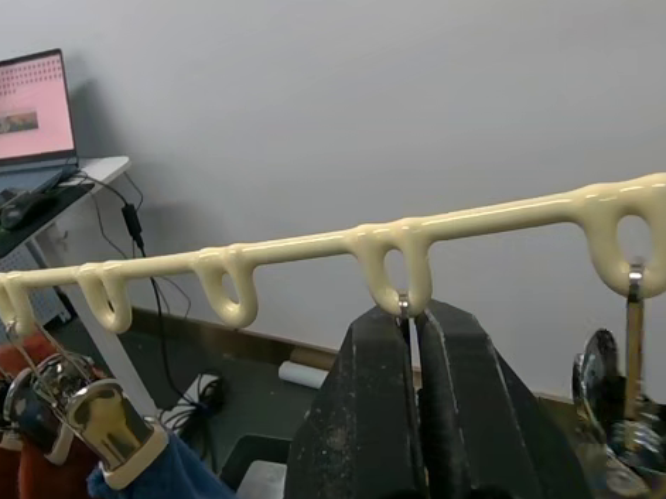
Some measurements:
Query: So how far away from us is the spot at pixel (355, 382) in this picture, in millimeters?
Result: around 71 mm
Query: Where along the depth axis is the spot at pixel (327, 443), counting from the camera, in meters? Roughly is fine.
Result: around 0.06 m
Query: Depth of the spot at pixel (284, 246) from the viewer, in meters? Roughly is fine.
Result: around 0.11 m
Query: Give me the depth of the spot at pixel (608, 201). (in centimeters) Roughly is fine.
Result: around 8 cm
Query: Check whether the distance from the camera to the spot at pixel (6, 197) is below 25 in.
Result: no
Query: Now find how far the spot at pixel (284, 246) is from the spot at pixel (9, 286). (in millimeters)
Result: around 90 mm
